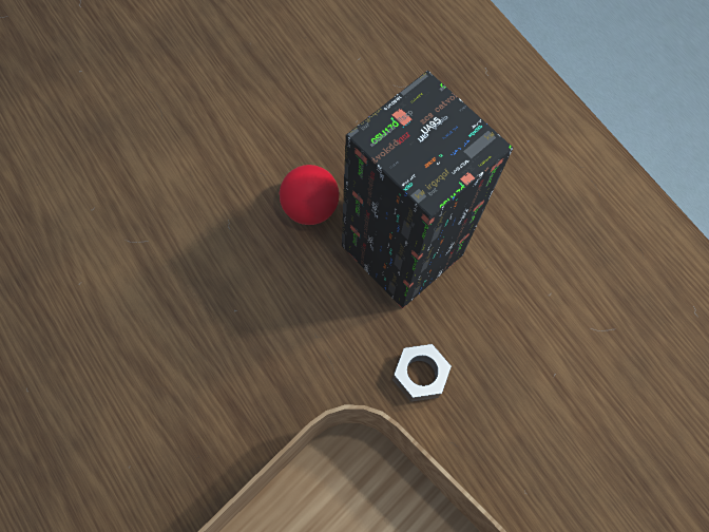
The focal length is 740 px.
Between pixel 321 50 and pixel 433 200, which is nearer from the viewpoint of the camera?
pixel 433 200

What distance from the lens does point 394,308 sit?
606 mm

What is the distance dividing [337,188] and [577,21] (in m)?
1.29

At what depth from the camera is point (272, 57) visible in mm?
687

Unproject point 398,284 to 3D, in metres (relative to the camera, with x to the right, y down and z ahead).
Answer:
(0.034, 0.014, 0.570)

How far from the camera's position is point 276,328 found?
1.959 ft

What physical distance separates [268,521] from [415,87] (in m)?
0.33

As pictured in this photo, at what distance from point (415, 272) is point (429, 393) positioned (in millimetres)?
99

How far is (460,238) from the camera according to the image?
0.55m

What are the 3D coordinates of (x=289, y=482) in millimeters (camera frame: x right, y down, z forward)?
(-49, 163, 553)

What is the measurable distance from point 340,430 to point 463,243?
174 millimetres

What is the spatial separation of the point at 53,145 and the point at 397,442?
39.7cm

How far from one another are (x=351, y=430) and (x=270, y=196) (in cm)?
21.1

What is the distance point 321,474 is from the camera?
55.6 cm

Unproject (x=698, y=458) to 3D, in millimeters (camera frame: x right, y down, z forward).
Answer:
(264, 147, 572)

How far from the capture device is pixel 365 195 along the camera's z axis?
19.50 inches

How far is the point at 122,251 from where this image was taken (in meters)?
0.62

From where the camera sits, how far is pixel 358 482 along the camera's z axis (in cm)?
55.5

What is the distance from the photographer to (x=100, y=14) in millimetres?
699
